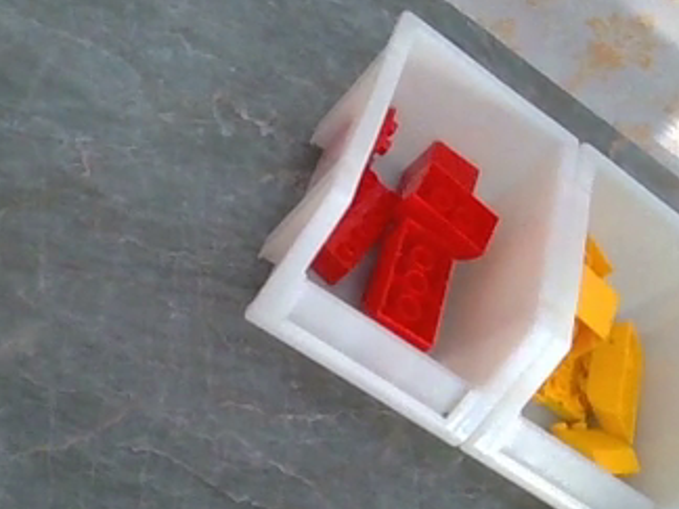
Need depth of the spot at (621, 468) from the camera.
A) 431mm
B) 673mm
A) 431mm
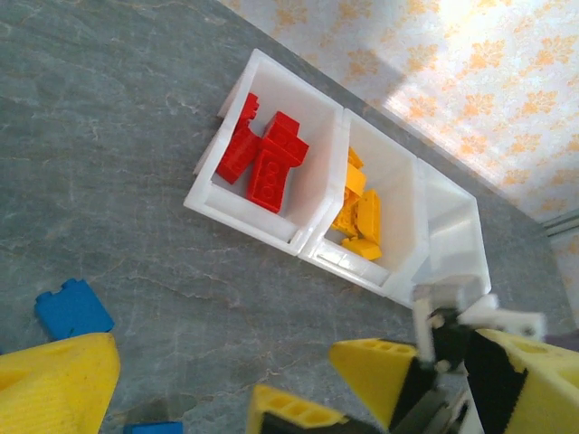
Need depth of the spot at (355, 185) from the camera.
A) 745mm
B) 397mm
B) 397mm
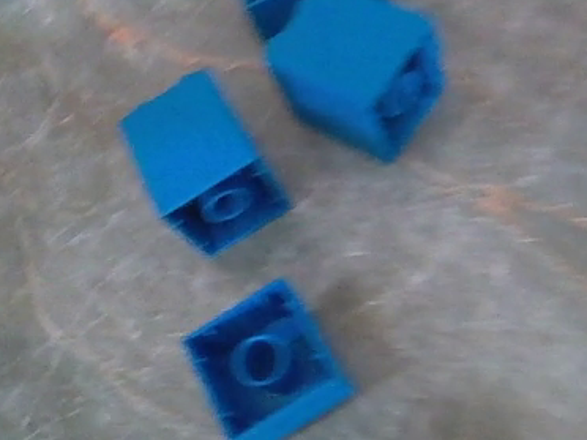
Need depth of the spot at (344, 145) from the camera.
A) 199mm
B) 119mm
A) 199mm
